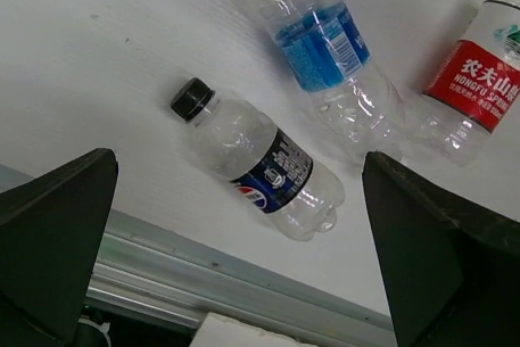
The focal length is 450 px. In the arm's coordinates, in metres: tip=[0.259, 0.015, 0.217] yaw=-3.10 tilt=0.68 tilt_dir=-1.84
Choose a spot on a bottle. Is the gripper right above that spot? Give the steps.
Bottle: at (237, 142)
Where the gripper would land: (183, 68)
Offset right in the picture ≈ 0.033 m
Offset up in the picture ≈ -0.049 m
Picture right, in the arm's axes = (cos(yaw), sin(yaw)) = (cos(-3.10), sin(-3.10)) = (-0.999, -0.042)
Picture up, in the arm's axes = (-sin(yaw), cos(yaw)) = (0.042, -0.999)
Move = offset right · picture right + offset up · picture up = 0.033 · (-0.999, -0.042) + (-0.049) · (0.042, -0.999) = (-0.035, 0.048) m
Target = tip + move = (0.259, 0.015) + (-0.035, 0.048) = (0.224, 0.063) m
Length of the move = √((-0.035)² + 0.048²) = 0.059 m
Lined up (within 0.02 m)? 0.059 ≥ 0.02, so no
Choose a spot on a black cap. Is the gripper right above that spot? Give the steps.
Black cap: at (195, 94)
Where the gripper would land: (183, 68)
Offset right in the picture ≈ 0.004 m
Offset up in the picture ≈ -0.014 m
Picture right, in the arm's axes = (cos(yaw), sin(yaw)) = (cos(-3.10), sin(-3.10)) = (-0.999, -0.042)
Picture up, in the arm's axes = (-sin(yaw), cos(yaw)) = (0.042, -0.999)
Move = offset right · picture right + offset up · picture up = 0.004 · (-0.999, -0.042) + (-0.014) · (0.042, -0.999) = (-0.005, 0.014) m
Target = tip + move = (0.259, 0.015) + (-0.005, 0.014) = (0.254, 0.029) m
Length of the move = √((-0.005)² + 0.014²) = 0.015 m
Lined up (within 0.02 m)? 0.015 < 0.02, so yes
